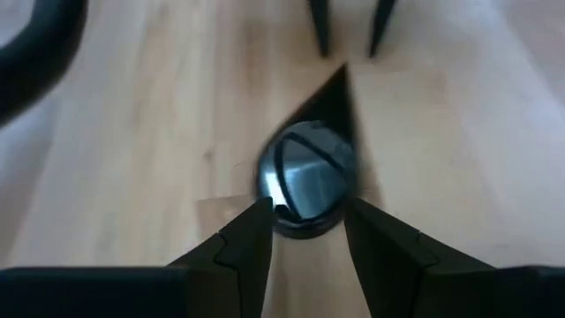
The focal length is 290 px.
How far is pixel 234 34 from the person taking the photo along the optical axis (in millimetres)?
185

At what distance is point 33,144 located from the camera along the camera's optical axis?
6.58 inches

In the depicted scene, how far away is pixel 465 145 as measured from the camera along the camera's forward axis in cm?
12.8

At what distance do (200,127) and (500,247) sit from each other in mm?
146

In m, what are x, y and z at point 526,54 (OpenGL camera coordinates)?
(0.124, 0.055, -0.145)

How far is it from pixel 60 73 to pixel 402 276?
9.34 inches

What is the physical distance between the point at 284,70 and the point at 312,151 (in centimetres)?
5.9

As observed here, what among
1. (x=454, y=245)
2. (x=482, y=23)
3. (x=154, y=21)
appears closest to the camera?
(x=454, y=245)

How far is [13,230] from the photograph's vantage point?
0.467 ft

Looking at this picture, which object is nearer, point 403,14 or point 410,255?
point 410,255

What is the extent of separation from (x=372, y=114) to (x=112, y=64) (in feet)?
0.56

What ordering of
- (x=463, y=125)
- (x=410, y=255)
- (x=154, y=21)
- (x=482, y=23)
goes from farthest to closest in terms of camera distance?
(x=154, y=21), (x=482, y=23), (x=463, y=125), (x=410, y=255)

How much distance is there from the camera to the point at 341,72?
0.517ft

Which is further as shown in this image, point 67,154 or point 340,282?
point 67,154

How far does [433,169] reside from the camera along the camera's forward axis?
0.412ft

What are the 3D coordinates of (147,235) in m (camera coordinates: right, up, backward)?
(-0.063, -0.034, -0.131)

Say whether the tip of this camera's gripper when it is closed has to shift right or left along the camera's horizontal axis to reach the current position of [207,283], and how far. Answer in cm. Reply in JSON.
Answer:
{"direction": "left", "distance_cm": 2.1}

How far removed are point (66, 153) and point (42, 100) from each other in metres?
0.05

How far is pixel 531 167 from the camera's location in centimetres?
11.9

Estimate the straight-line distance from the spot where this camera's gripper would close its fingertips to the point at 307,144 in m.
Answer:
0.04

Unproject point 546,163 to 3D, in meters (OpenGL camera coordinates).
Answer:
(0.111, -0.001, -0.119)

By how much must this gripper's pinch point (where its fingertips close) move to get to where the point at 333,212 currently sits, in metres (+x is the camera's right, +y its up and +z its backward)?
(0.010, -0.002, -0.011)

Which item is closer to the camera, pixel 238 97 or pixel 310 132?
pixel 310 132

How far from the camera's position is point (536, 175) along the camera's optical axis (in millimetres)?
118

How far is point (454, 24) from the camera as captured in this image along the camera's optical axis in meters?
0.16

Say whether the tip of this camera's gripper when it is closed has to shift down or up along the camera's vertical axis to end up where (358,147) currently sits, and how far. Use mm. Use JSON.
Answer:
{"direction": "up", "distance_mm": 26}

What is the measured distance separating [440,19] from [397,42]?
0.03 meters
